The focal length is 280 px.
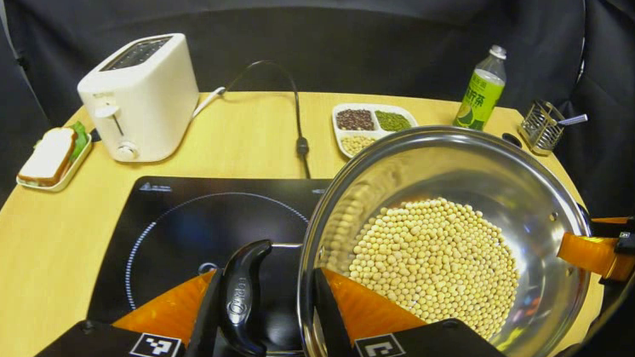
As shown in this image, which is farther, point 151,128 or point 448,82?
point 448,82

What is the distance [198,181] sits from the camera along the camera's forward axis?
0.922 ft

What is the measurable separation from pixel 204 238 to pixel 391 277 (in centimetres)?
16.8

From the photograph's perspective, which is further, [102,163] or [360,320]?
[102,163]

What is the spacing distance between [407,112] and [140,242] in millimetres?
472

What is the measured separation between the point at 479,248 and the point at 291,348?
0.18 meters

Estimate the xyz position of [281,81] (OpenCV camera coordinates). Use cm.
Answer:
(-7.7, -24.5, 56.8)

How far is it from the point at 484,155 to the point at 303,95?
1.280 ft

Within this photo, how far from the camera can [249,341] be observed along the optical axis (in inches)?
4.27

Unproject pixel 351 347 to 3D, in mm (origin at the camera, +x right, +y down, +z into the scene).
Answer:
(14, 64, 75)

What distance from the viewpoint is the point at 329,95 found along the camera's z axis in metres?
0.52

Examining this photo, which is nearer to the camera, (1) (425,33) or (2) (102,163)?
(2) (102,163)

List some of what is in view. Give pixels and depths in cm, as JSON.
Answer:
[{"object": "wooden table", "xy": [58, 230], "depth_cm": 24.0}, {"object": "steel pot", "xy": [466, 179], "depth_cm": 23.0}]

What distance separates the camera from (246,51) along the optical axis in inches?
20.26

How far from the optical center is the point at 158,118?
312 millimetres

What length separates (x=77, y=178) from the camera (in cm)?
30.7

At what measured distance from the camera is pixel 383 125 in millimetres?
450

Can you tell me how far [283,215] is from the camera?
0.869 feet
